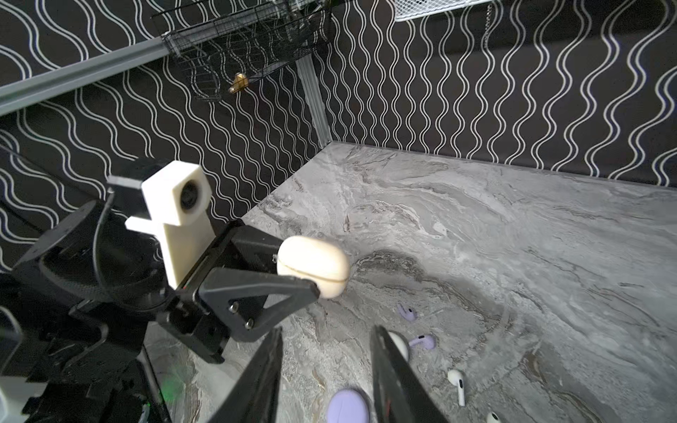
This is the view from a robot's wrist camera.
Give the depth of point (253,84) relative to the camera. 66.3 cm
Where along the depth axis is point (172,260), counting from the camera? 16.6 cm
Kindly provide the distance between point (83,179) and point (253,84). 43.3 cm
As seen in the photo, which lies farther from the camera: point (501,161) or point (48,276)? point (501,161)
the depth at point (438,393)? 27.9 cm
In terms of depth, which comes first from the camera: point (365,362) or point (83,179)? point (365,362)
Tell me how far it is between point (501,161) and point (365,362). 52.8 cm
